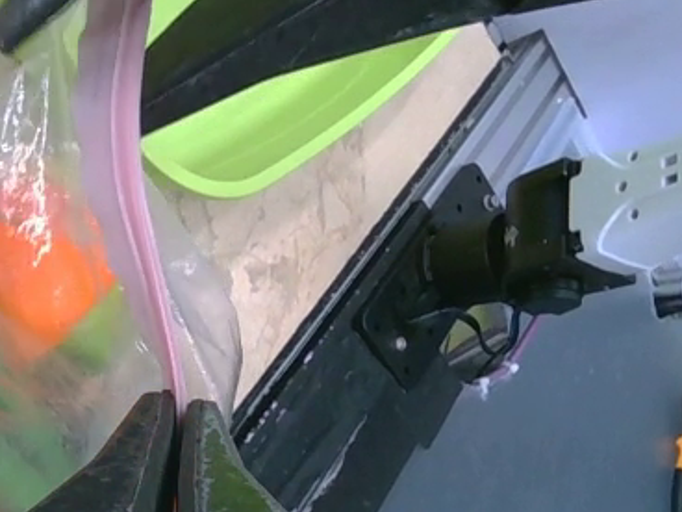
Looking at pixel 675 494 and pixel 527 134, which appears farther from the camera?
pixel 675 494

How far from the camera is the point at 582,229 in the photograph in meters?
0.50

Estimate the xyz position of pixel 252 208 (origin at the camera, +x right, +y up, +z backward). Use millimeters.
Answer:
(-58, 30, -512)

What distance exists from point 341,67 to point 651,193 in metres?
0.21

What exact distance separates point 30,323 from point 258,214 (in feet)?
1.18

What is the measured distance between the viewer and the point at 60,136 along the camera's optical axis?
15.0 cm

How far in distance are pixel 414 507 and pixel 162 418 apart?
47.4 centimetres

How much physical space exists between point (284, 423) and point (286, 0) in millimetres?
398

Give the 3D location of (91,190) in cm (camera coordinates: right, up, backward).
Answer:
(-4.5, 1.2, -14.0)

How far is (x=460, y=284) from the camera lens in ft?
1.90

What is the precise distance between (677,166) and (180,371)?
1.327 feet

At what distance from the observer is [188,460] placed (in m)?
0.10

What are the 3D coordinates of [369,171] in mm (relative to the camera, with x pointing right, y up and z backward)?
(19, 62, -600)

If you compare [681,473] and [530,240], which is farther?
[681,473]

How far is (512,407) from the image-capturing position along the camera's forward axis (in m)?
0.67

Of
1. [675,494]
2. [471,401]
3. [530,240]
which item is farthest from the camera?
[675,494]

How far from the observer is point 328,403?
0.53 meters

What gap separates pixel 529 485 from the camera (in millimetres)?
666

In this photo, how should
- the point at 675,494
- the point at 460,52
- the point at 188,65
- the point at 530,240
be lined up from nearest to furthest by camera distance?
1. the point at 188,65
2. the point at 530,240
3. the point at 460,52
4. the point at 675,494

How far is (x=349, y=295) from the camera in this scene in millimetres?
558

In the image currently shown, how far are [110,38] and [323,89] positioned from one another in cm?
39.5

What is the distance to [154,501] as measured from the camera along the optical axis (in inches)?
3.53

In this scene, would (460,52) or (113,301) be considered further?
(460,52)
